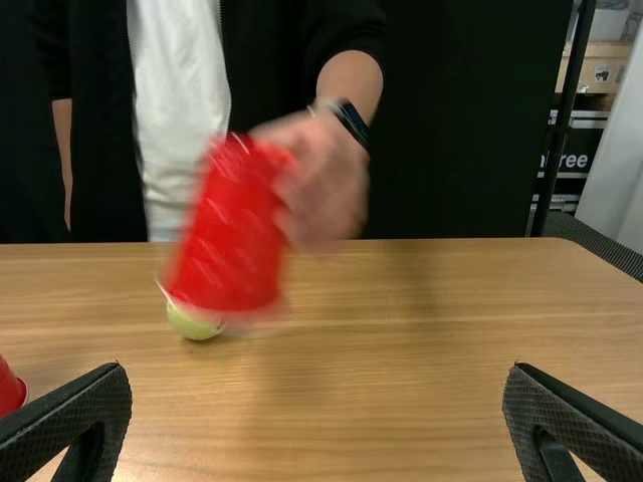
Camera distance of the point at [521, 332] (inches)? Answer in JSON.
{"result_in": 16.4}

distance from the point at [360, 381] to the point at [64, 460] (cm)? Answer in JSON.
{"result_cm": 29.5}

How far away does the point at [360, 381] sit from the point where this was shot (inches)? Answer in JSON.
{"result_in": 13.8}

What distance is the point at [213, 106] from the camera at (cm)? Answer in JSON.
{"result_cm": 59.6}

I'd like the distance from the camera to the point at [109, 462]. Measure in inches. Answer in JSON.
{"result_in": 3.4}

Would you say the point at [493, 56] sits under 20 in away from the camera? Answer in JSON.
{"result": false}

